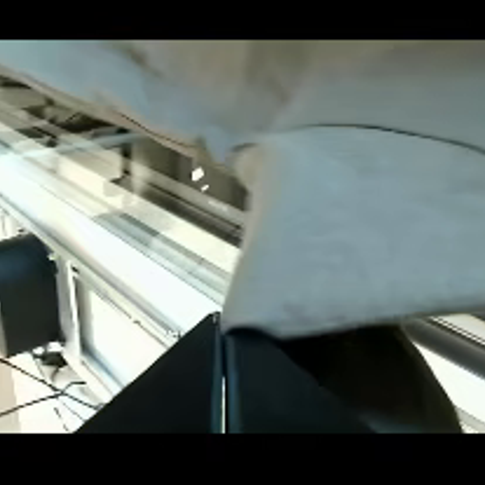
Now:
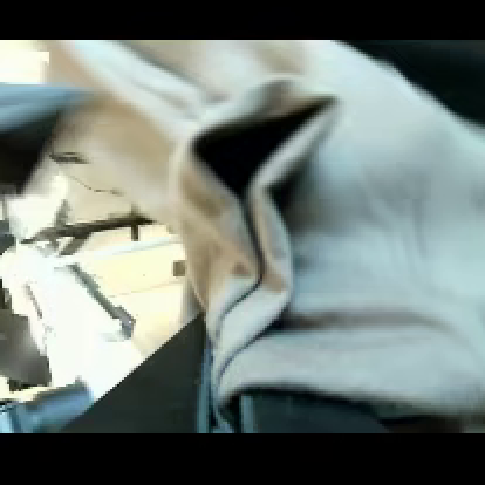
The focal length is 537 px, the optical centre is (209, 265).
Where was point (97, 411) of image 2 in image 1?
on the gripper
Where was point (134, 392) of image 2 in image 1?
on the gripper
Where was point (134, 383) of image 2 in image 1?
on the gripper
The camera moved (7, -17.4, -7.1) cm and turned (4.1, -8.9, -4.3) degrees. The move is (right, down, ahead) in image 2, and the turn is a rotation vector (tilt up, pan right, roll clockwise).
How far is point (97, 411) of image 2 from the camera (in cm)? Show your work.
Same point in image 1: it moves with the camera, so can't triangulate
Depth by eye ≈ 10.5 cm
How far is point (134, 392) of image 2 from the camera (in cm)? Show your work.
Same point in image 1: it moves with the camera, so can't triangulate
Depth by eye ≈ 11.2 cm
